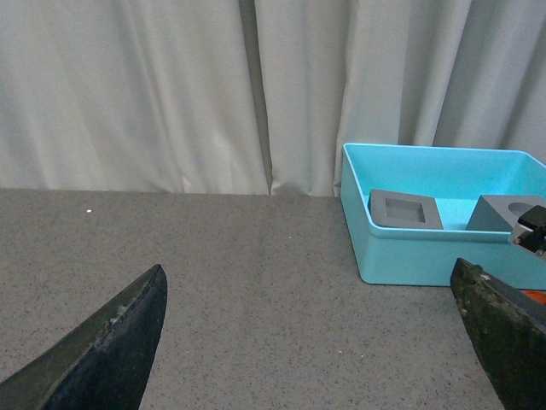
Operator: side-to-side offset of the blue box at pixel (393, 255) from fingertips
A. 14.0 cm right B. 14.0 cm left
Robot: A. 14.0 cm right
Operator: The blue box at pixel (393, 255) — how far ahead of the fingertips along the approach axis?
A. 25.7 cm B. 39.6 cm
Robot: A. 25.7 cm
